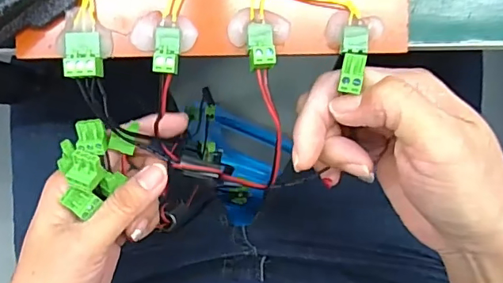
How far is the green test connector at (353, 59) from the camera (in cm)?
23.5
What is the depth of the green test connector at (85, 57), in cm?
24.0
